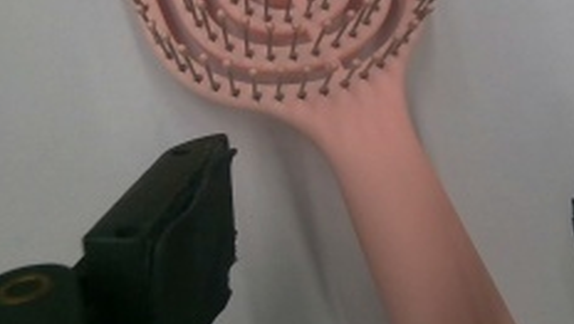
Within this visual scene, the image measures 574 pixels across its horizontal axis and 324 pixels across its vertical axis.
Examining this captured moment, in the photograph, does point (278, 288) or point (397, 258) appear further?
point (278, 288)

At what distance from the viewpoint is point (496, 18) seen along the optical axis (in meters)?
0.141

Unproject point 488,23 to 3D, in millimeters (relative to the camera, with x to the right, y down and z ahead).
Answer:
(55, -38, 140)

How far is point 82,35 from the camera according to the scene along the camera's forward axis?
13.9cm

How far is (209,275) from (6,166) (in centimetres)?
7.3

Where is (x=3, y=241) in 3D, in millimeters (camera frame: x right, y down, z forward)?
(-63, 18, 131)

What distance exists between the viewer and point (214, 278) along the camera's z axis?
87mm

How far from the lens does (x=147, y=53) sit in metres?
0.138

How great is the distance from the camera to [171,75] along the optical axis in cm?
13.7

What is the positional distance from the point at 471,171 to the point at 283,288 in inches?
2.17

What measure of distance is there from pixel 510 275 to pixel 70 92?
11.7 centimetres

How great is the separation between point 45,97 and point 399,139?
8.5 cm

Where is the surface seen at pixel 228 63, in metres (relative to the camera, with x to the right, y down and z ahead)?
(-0.013, -0.023, 0.125)

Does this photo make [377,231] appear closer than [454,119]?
Yes

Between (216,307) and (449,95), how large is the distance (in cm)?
8.3

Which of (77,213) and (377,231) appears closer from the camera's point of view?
(377,231)

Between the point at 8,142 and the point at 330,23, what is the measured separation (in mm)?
80

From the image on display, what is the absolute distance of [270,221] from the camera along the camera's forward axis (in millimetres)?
132

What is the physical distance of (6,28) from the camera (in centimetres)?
13.9

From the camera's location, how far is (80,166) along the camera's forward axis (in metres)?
0.134

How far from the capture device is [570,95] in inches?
5.41
